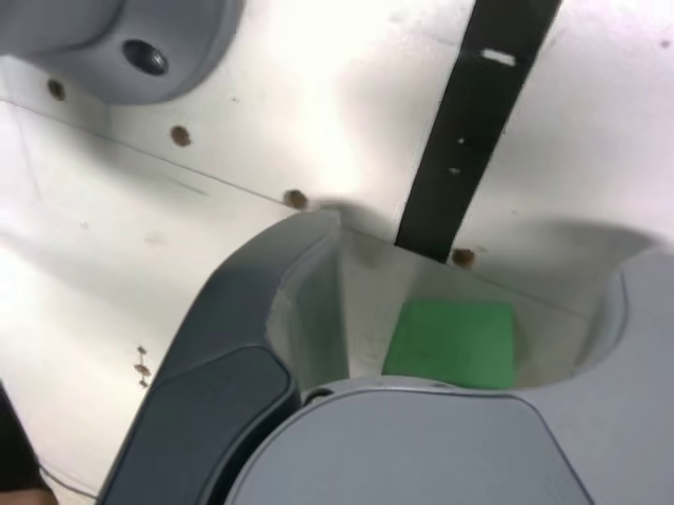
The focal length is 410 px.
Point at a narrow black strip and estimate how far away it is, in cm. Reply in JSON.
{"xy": [509, 28], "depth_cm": 10.6}
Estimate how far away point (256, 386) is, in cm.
6.7
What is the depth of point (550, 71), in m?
0.11
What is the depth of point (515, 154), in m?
0.12
